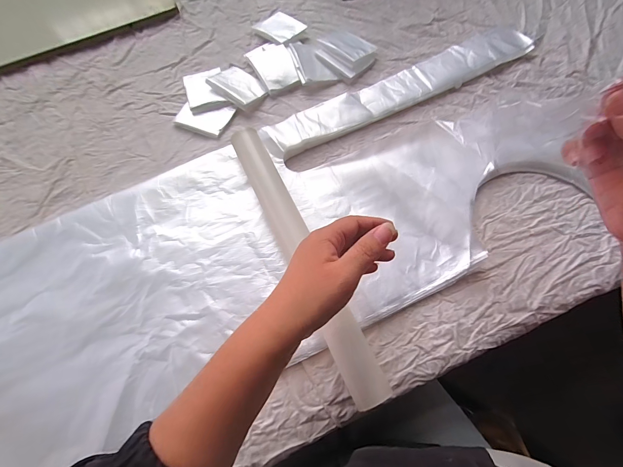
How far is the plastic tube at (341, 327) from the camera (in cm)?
37.1
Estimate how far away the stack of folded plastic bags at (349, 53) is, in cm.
49.9
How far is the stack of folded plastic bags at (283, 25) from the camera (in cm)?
53.2
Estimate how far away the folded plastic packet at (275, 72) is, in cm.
49.6
